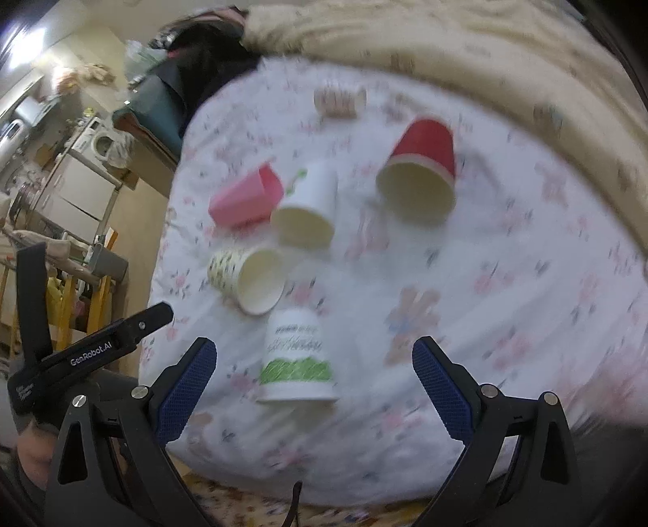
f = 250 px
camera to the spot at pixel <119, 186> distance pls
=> 198.5 centimetres
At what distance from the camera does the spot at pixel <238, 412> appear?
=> 23.2 centimetres
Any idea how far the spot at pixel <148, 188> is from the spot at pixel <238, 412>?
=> 199.5 centimetres
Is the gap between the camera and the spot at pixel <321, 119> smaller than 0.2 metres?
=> no
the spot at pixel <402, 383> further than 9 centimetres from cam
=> yes
